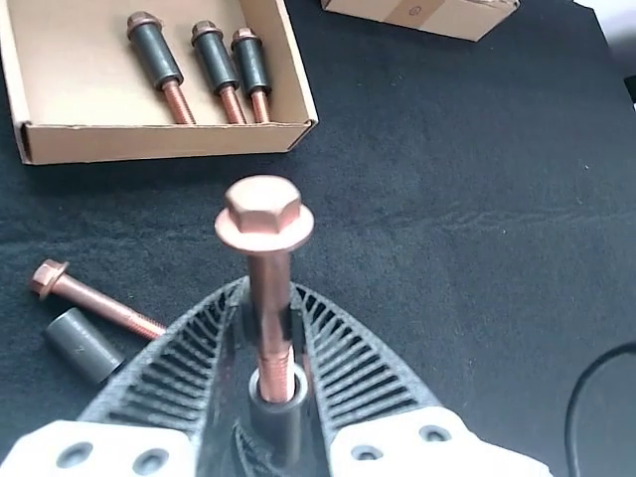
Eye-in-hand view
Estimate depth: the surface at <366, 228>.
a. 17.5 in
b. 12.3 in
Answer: b
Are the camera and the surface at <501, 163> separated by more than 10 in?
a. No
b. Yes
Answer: b
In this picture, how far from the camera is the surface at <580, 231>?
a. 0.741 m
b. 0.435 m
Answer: b
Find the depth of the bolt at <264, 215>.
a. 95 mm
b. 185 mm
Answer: a
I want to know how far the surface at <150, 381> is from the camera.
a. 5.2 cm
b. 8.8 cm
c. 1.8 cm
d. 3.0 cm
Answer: b
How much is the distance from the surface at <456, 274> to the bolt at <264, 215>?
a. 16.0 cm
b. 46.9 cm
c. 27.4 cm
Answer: c
